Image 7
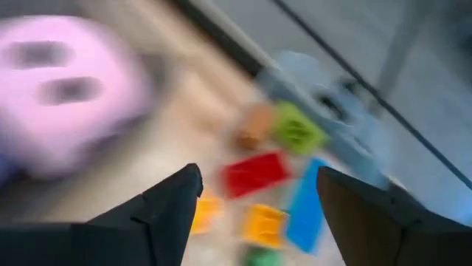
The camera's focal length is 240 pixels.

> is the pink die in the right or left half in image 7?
left
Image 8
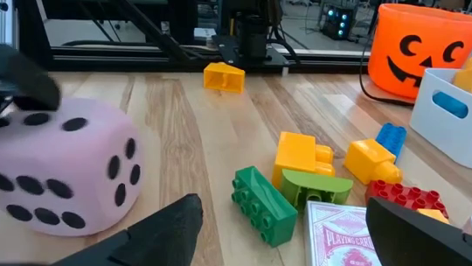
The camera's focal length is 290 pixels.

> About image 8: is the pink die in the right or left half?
left
